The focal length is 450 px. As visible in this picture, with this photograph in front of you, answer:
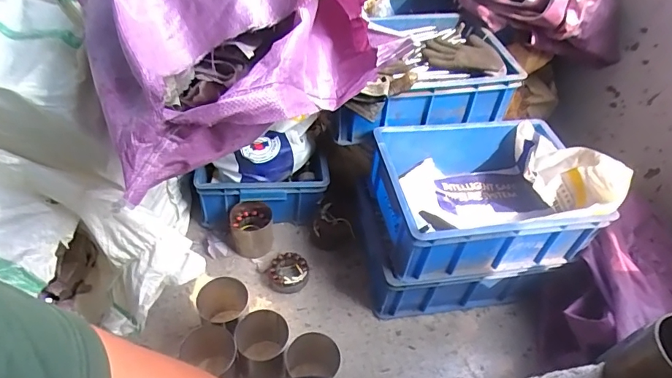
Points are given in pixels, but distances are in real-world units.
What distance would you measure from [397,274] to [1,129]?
2.260ft

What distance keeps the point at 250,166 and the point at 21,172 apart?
408 millimetres

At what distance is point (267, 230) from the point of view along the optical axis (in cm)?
97.5

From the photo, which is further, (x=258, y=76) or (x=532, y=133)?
(x=532, y=133)

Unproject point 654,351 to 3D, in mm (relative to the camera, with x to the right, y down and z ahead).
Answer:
(276, 141, 386)

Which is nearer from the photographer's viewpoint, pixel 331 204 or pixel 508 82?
pixel 508 82

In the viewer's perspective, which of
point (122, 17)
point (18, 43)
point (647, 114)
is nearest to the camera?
point (122, 17)

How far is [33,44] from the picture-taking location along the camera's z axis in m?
0.732

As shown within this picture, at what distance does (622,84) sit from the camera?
113.5cm

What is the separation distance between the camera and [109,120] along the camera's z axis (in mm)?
505

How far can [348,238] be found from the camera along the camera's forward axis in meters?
1.018

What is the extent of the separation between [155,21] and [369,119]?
426 millimetres

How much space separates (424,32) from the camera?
1.052 m

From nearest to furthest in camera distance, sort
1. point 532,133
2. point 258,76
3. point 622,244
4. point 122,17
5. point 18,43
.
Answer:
1. point 258,76
2. point 122,17
3. point 18,43
4. point 622,244
5. point 532,133

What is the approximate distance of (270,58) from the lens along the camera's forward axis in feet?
1.635

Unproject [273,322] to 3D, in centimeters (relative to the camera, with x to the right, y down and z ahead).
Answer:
(-10.9, 23.3, 77.6)

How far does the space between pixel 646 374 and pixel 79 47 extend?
81.4 cm

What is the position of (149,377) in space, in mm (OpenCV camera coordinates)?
(-113, 115, 271)

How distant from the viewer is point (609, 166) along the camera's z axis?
814 millimetres

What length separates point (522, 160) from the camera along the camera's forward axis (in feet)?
3.337

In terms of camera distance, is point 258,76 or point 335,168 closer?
point 258,76

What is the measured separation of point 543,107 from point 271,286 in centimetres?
86.7

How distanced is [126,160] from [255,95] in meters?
0.144
